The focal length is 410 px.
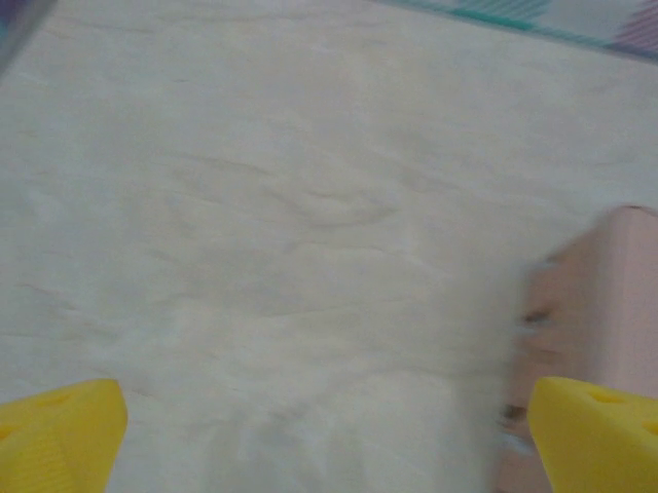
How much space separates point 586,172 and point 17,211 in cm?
43.9

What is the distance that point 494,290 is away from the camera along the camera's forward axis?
11.23 inches

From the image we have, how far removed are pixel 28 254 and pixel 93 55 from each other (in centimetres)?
18.3

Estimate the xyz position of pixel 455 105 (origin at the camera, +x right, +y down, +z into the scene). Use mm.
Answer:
(118, -126, 356)

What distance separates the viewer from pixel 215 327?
25.5 centimetres

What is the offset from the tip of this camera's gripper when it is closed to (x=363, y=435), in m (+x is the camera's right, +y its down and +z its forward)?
(0.023, 0.076, 0.145)

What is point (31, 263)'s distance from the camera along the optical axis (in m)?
0.259

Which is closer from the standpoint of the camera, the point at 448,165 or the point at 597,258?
the point at 597,258

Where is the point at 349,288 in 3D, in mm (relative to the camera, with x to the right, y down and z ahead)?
(18, 27, 275)

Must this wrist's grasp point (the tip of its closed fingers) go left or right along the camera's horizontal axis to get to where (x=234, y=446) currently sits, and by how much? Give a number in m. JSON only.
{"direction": "left", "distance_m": 0.051}

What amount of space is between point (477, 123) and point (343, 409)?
262mm

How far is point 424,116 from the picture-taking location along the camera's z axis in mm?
346

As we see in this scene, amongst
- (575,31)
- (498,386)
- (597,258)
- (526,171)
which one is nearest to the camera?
(597,258)

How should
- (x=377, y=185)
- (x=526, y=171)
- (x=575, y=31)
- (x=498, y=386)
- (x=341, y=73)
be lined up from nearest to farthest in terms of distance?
(x=498, y=386) → (x=377, y=185) → (x=526, y=171) → (x=341, y=73) → (x=575, y=31)

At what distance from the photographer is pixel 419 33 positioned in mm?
391

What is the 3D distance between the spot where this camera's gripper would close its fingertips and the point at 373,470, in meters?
0.169

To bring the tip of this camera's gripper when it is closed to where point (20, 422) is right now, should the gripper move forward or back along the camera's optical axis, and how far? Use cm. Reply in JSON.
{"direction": "back", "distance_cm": 2.3}

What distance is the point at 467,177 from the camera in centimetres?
32.4

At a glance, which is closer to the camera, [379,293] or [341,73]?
[379,293]

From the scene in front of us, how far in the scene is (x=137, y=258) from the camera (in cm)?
26.8

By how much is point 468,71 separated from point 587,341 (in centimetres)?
27.9

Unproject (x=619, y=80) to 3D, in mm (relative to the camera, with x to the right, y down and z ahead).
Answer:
(292, -165, 393)

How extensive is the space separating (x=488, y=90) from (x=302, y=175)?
199 mm

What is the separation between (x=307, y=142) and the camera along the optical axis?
0.322 metres

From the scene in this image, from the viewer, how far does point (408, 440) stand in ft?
0.784

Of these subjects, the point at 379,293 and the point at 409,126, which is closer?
the point at 379,293

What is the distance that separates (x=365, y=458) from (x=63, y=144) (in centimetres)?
30.3
